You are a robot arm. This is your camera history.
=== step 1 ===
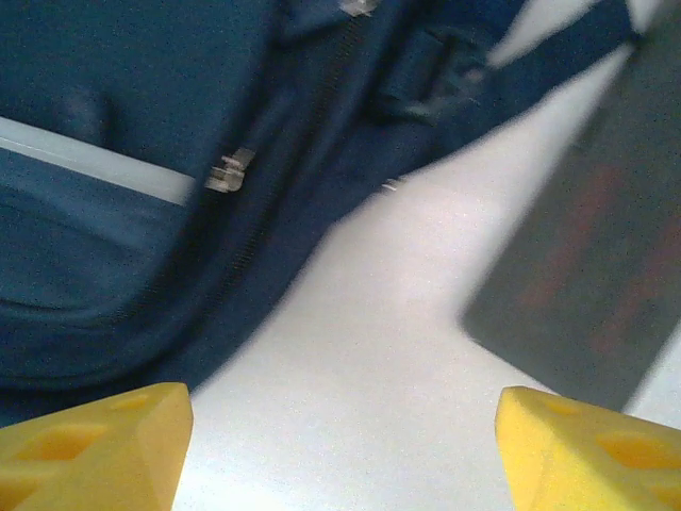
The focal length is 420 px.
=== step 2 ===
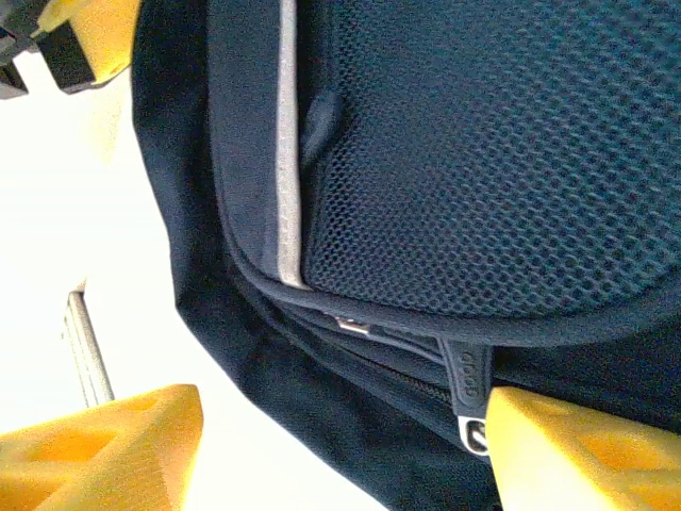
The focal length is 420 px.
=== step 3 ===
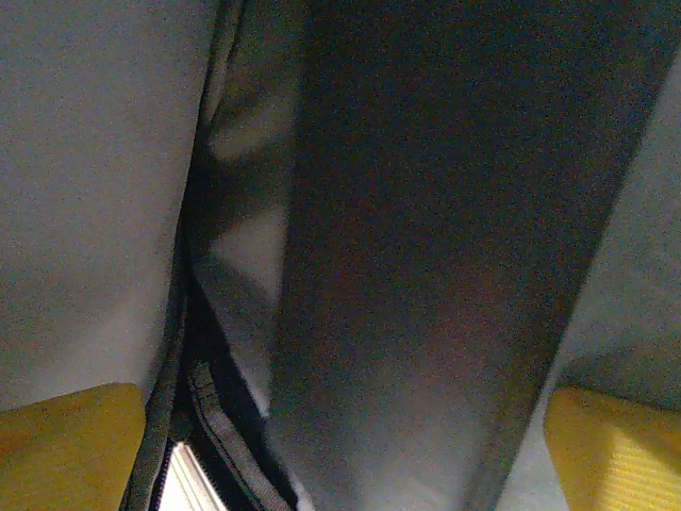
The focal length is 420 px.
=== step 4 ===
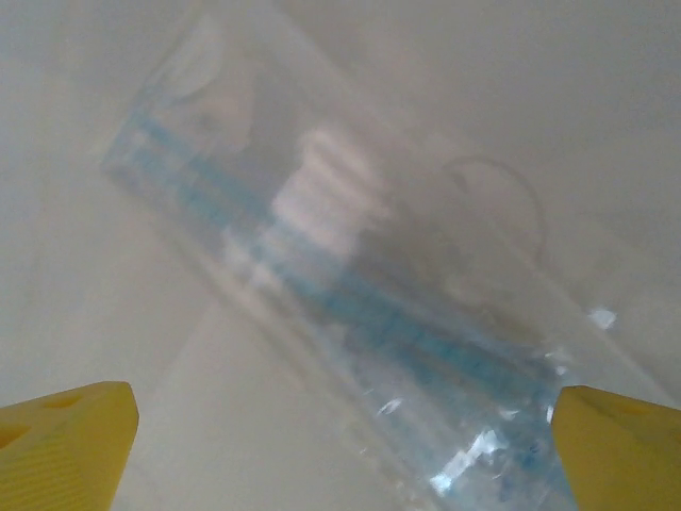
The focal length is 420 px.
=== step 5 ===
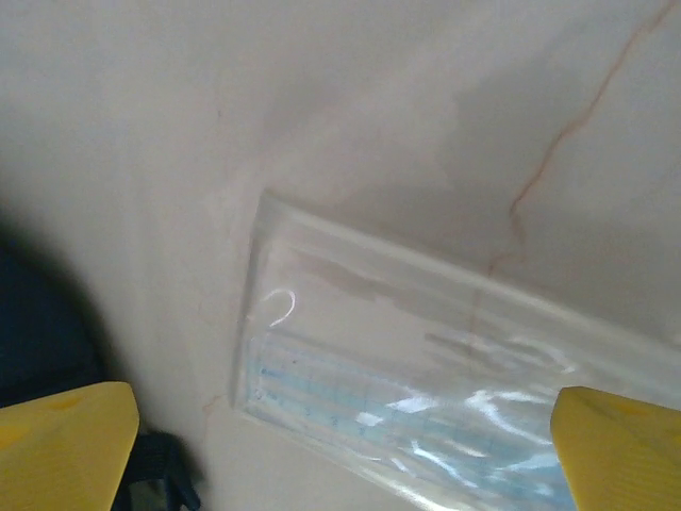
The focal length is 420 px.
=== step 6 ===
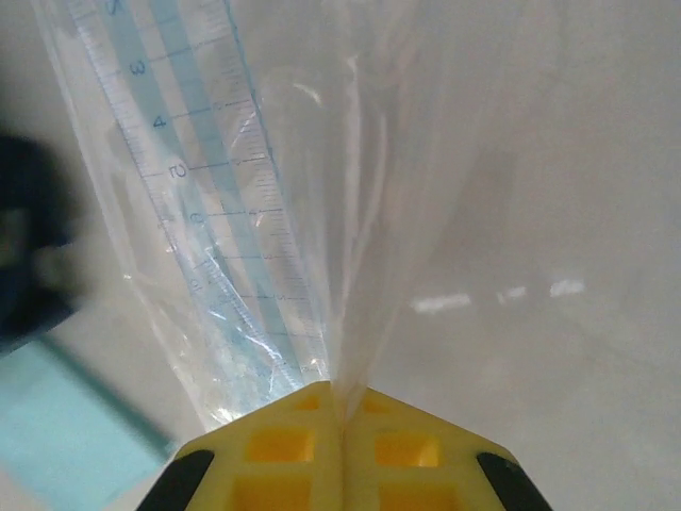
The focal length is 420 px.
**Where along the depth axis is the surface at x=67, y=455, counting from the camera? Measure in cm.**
18.6 cm.

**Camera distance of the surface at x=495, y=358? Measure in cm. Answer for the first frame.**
18.6 cm.

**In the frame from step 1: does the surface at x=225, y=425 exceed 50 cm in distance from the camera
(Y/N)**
N.

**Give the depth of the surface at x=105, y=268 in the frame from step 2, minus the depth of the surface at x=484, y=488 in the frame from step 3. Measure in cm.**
35.6 cm.

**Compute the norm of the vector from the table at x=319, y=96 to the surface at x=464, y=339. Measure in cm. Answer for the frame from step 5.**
8.3 cm.

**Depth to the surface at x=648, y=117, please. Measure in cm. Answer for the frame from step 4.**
12.3 cm.

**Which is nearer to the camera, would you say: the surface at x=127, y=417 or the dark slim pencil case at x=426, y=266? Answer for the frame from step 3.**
The surface at x=127, y=417.

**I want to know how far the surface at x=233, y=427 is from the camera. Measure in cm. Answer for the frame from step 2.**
24.5 cm.

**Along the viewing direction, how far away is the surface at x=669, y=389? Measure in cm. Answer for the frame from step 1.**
18.1 cm.

